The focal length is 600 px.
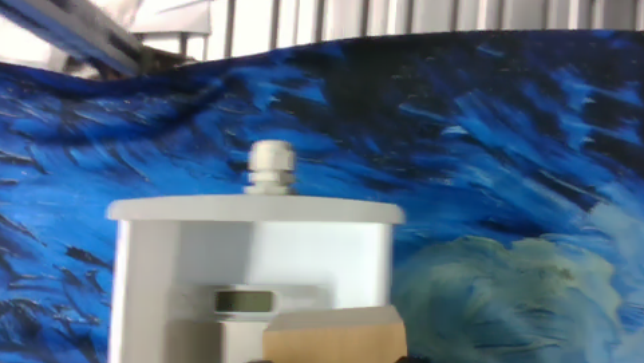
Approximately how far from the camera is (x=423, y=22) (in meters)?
0.534

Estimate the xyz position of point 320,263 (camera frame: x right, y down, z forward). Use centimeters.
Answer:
(-0.1, 5.6, 41.1)

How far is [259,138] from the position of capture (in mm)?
532

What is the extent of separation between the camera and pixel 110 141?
536mm

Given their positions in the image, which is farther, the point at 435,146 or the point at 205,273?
the point at 435,146

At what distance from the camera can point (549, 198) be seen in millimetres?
514

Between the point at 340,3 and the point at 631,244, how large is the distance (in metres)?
0.327

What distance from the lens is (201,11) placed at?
1.775 ft

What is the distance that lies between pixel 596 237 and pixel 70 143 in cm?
46.0

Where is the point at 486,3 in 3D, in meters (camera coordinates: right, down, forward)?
(0.145, -0.156, 0.532)

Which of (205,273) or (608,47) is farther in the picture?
(608,47)

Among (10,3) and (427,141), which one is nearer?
(10,3)

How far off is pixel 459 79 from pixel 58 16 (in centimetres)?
31.7

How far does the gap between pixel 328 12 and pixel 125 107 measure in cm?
19.6

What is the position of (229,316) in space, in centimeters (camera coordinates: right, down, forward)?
(-6.2, 9.1, 40.7)

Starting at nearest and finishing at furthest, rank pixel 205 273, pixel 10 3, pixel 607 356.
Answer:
pixel 10 3 → pixel 205 273 → pixel 607 356

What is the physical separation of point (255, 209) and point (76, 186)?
0.260 metres

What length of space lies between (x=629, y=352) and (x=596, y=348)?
0.093ft

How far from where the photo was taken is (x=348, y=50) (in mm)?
528

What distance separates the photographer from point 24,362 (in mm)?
529

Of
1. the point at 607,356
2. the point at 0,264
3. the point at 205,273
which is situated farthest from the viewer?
the point at 0,264

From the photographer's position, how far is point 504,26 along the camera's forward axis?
530 millimetres

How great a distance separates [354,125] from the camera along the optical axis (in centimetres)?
52.8
